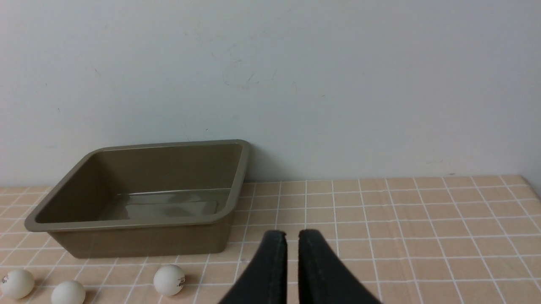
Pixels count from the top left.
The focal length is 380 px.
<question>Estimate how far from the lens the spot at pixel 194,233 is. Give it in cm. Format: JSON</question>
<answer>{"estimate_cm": 53.7}</answer>
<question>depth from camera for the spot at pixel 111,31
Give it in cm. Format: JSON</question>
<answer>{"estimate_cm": 61.2}</answer>
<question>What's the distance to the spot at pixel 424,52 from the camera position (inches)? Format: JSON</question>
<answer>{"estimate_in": 22.7}</answer>
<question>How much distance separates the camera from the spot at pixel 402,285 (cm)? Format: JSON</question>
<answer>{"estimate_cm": 49.4}</answer>
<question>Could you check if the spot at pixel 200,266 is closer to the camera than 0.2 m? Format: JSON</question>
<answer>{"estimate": false}</answer>
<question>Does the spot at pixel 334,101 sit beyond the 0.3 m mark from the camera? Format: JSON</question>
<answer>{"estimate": true}</answer>
